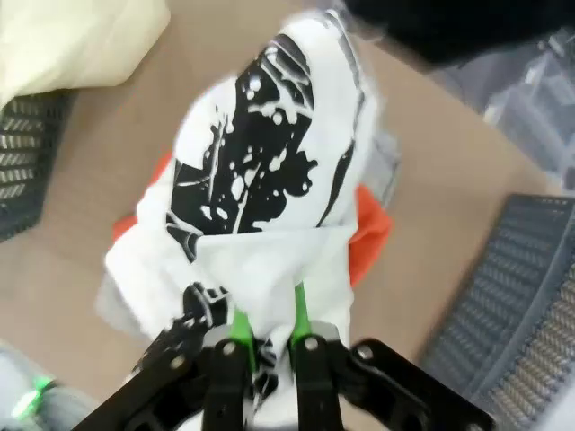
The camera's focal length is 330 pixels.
The depth of the white T-shirt at (265, 197) is 4.4 inches.
The z-distance from the camera to the surface at (137, 251) is 9.4 inches.
A string stretched from the surface at (414, 157) to the white T-shirt at (265, 197) would measure 11.3 inches.
